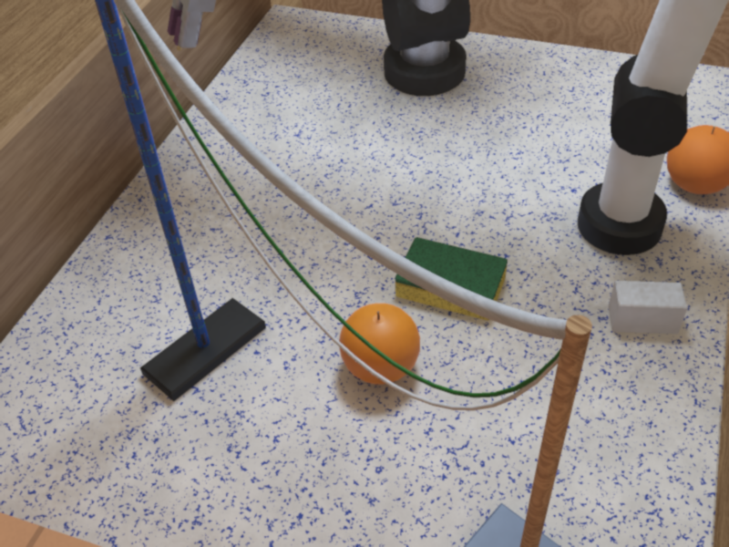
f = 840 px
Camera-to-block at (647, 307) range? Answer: Approximately 826 millimeters.
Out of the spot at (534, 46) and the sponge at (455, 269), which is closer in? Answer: The sponge at (455, 269).
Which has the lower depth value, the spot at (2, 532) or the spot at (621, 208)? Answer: The spot at (2, 532).
